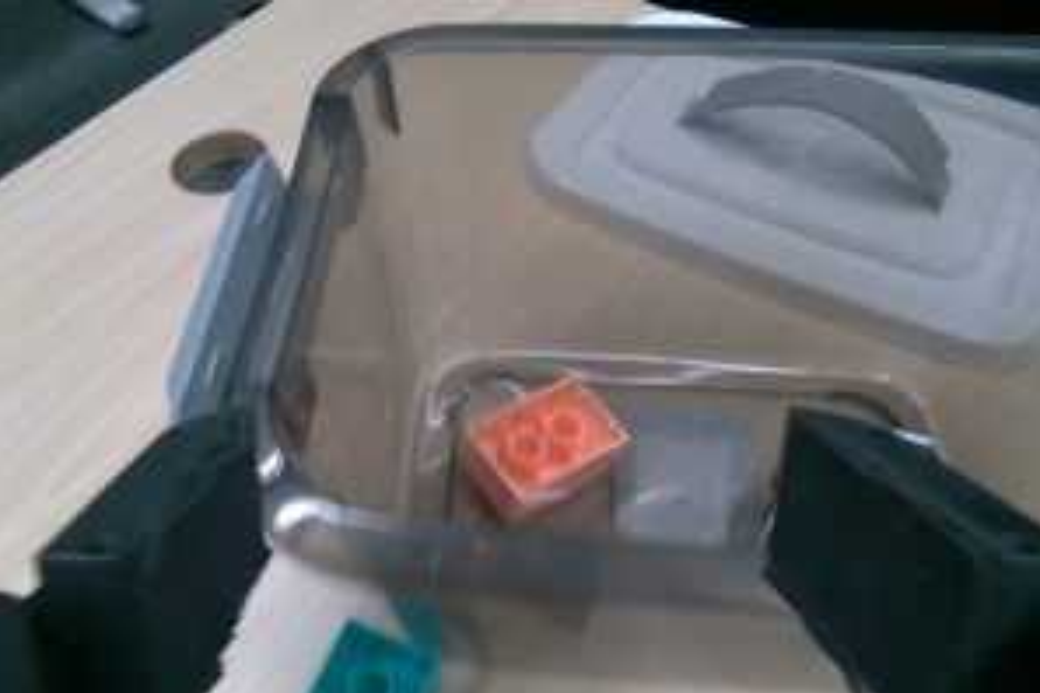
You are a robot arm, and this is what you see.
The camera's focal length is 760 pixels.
- Tell me how wide the orange block @ [541, 446] is.
- 5 cm
